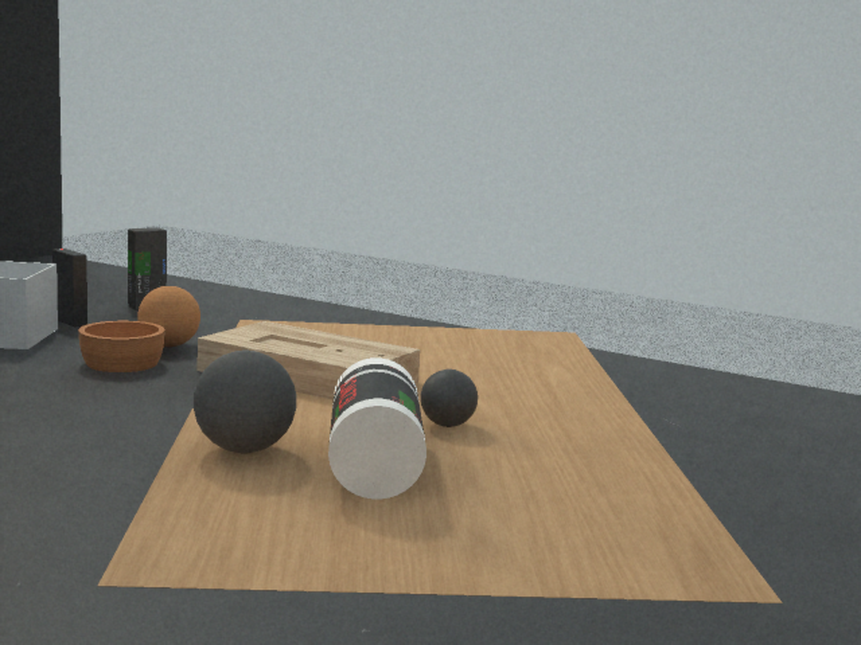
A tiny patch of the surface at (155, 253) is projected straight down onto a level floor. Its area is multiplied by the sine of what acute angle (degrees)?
0
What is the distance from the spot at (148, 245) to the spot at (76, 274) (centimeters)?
10.1
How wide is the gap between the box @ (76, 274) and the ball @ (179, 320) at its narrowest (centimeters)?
8.2
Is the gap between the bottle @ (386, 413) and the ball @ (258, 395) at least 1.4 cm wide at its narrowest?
yes
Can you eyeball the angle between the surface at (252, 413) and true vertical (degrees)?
3
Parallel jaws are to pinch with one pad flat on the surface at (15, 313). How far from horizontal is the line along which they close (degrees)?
0
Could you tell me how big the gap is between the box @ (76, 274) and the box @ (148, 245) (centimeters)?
7.0
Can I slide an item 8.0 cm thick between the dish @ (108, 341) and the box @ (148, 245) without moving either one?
yes
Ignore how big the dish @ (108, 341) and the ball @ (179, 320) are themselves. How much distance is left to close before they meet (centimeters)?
1.0
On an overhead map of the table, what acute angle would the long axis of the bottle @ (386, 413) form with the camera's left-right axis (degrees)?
87
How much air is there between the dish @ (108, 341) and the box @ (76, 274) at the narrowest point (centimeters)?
10.6
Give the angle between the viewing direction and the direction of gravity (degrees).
78
